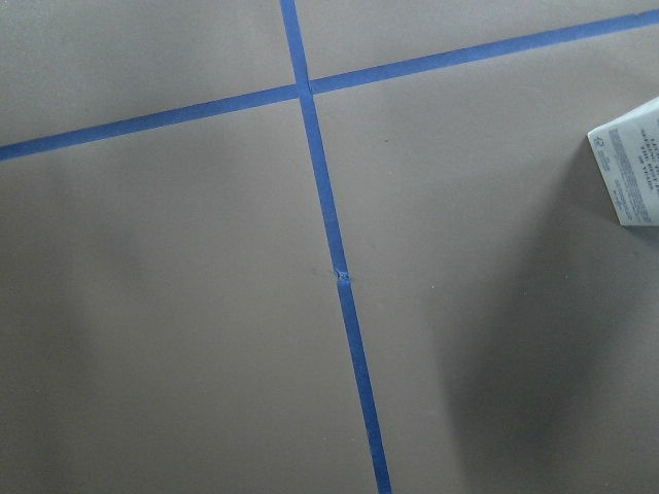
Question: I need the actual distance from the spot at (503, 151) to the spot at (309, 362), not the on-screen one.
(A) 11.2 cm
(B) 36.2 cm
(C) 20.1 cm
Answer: C

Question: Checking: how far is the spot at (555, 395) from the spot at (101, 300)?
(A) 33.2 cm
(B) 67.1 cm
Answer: A

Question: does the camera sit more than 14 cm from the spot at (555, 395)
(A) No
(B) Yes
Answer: B

